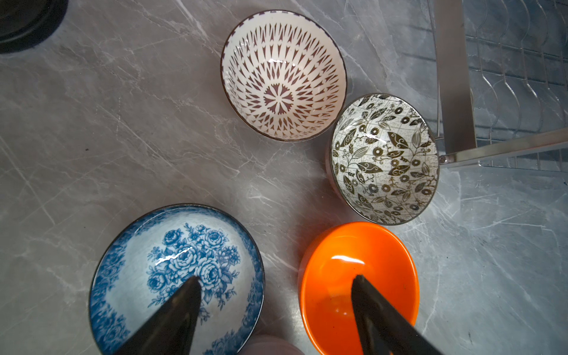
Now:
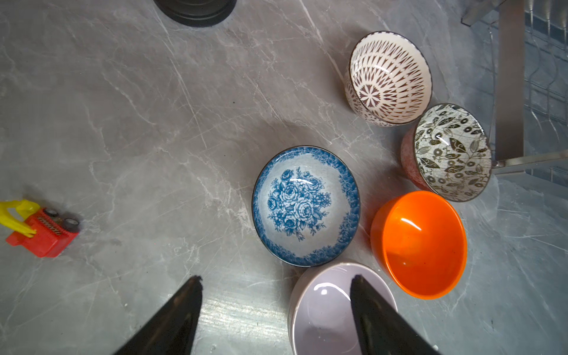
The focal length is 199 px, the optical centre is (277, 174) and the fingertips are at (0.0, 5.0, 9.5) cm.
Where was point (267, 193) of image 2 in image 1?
[144, 272]
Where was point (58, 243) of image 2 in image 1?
out of view
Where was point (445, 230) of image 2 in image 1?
[391, 264]
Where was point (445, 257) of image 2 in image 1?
[395, 295]
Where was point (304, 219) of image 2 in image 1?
[210, 287]
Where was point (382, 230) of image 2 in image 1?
[303, 282]
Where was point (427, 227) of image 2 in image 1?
[369, 262]
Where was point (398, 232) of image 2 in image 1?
[333, 273]
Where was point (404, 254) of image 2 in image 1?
[345, 298]
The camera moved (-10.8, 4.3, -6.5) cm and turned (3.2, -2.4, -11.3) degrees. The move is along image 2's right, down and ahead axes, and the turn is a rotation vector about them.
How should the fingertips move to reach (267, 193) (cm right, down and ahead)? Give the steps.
Match in image 1: (144, 272)
Lens distortion: small
Corrected for the turn = (144, 272) rotated by (-3.2, 2.4, 11.3) degrees = (135, 256)
Disparity in x = 135 - 267 = -132 px
Pixels from centre = 135 - 277 = -142 px
Depth = (focal length * move right - pixels from centre * move ahead) / disparity = (199 * (-10.8) - (-142) * (-6.5)) / (-132) = (-2149.2 - 923) / (-132) = -3072.2 / (-132) = 23.3 cm
Right of the camera ~ -1.3 cm
Down from the camera ~ 2.1 cm
Offset = (right, down, depth) - fingertips = (-1.3, 2.1, 23.3) - (0.0, 5.0, 9.5) = (-1.3, -2.9, 13.8) cm
Between the fingers? no
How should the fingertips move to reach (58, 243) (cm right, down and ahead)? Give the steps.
Match in image 1: out of view, so can't triangulate
Depth by eye ~ 19.7 cm
Right of the camera ~ -21.7 cm
Down from the camera ~ 6.4 cm
Offset = (right, down, depth) - fingertips = (-21.7, 6.4, 19.7) - (0.0, 5.0, 9.5) = (-21.7, 1.4, 10.2) cm
Between the fingers? no
